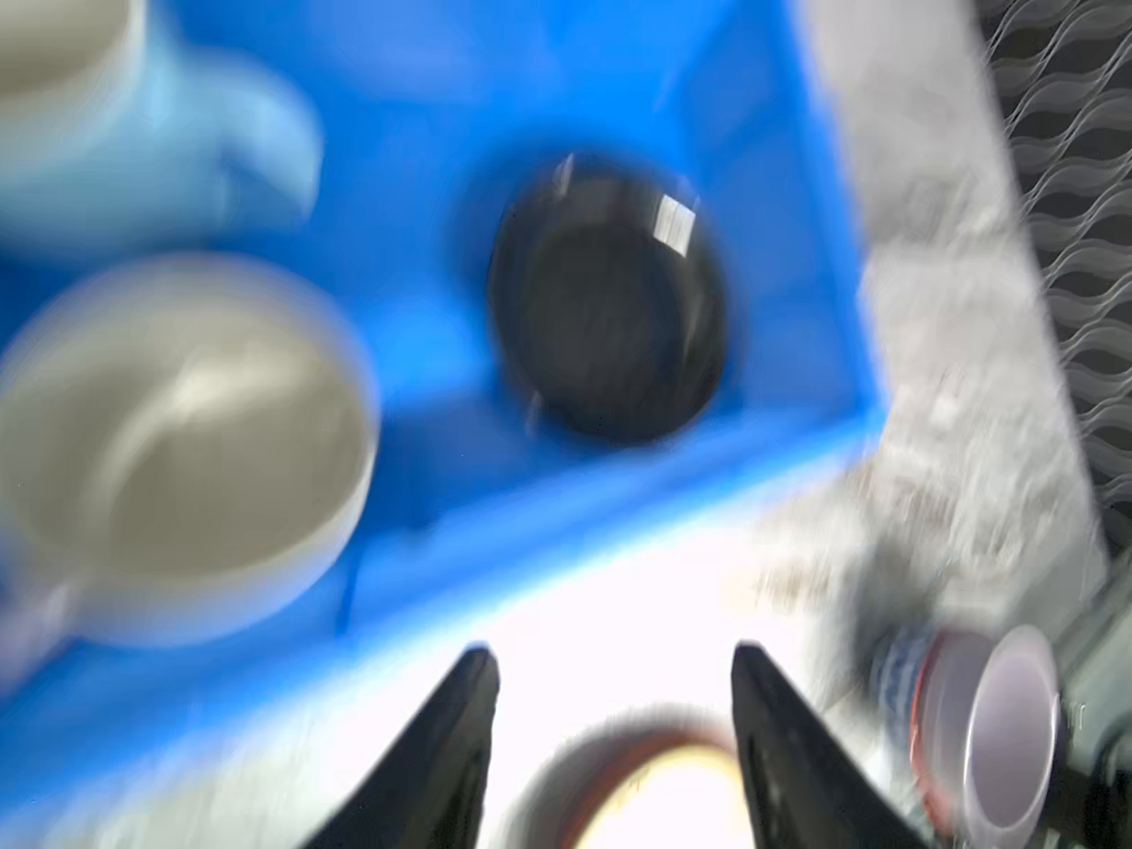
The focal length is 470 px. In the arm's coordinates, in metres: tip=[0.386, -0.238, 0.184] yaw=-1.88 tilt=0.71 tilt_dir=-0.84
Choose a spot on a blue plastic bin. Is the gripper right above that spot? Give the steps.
Blue plastic bin: at (452, 90)
Going straight down, the gripper lands at: (525, 588)
Error right in the image ~ -0.025 m
Error up in the image ~ 0.226 m
Image right, in the arm's axes = (cos(yaw), sin(yaw)) = (cos(-1.88), sin(-1.88)) = (-0.304, -0.953)
Image up, in the arm's axes = (-sin(yaw), cos(yaw)) = (0.953, -0.304)
Move = error right * image right + error up * image up = -0.025 * (-0.304, -0.953) + 0.226 * (0.953, -0.304) = (0.223, -0.045) m
Goal = tip + move = (0.386, -0.238) + (0.223, -0.045) = (0.609, -0.283) m
Distance to move = sqrt(0.223**2 + (-0.045)**2) = 0.227 m
Lined up (within 0.02 m)? 0.227 >= 0.02, so no
